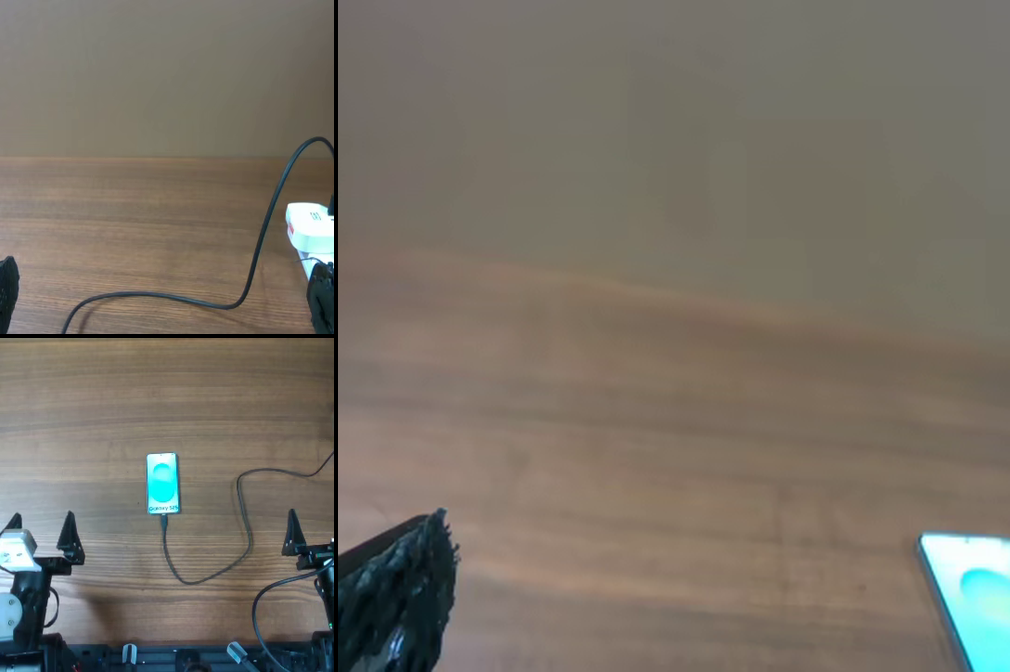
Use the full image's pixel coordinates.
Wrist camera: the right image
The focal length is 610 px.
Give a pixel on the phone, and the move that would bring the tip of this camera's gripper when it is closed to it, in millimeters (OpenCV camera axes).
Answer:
(969,589), offset (164, 117, 244)

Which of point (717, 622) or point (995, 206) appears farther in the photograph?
point (995, 206)

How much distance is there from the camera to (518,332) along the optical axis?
21.22 inches

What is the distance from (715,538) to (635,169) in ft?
1.226

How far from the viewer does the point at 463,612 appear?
0.306m

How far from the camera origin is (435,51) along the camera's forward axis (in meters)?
0.562

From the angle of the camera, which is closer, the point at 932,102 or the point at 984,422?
the point at 984,422

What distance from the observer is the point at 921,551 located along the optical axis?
36.5cm

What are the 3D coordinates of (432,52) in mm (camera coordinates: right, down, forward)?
(-211, -250, 562)

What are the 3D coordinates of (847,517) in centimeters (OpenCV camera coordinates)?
(11.5, 12.1, 39.0)

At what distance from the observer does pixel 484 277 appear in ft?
2.037

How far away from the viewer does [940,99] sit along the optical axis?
21.32 inches

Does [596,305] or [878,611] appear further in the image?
[596,305]

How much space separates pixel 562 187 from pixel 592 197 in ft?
0.098

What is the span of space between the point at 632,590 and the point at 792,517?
0.381ft

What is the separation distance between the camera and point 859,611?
32.7cm

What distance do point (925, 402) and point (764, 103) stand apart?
0.314m

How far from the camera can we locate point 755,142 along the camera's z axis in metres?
0.576
